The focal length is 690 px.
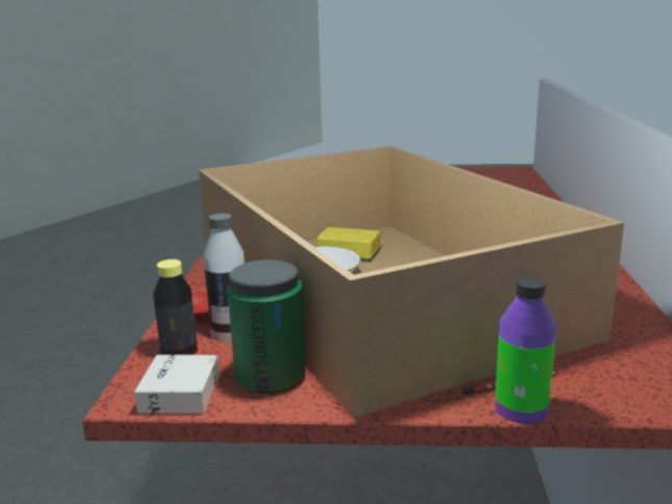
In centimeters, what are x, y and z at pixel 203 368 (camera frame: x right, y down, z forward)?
(-16.3, 14.2, 84.3)

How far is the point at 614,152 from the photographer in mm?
1259

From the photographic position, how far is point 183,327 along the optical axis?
914 millimetres

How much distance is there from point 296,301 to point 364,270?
40.5cm

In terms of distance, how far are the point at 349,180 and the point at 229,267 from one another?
0.494 meters

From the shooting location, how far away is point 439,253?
1.279 meters

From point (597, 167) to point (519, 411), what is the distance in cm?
75.7

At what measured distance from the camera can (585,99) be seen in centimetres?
147.0

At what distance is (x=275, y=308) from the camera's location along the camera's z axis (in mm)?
797

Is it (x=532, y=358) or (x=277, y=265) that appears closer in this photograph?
(x=532, y=358)

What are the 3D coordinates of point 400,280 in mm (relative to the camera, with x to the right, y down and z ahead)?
(71, 32, 758)

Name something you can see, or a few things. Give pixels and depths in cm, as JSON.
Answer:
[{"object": "bottle", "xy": [525, 355], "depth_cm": 73.7}, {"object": "jar", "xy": [267, 326], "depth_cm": 80.2}]

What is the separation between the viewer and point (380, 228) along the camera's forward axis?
1431mm

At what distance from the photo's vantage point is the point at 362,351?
76.4 cm

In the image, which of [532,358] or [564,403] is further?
[564,403]

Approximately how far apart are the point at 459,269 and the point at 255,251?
0.342m

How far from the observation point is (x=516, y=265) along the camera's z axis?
827 mm
